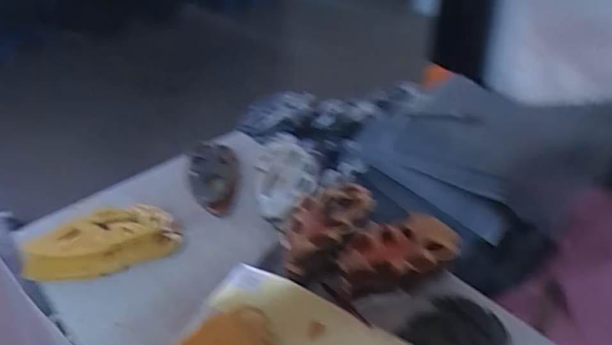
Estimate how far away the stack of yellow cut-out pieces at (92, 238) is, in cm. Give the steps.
Edge pixels: (21, 272), (178, 222)
Real size ≈ 31.6 cm
Apparent size = √((178 - 21)² + (272 - 222)²) = 165 px
Focal length ≈ 460 px
Distance from the camera = focal length · real size / apparent size = 460 · 31.6 / 165 = 88.1 cm
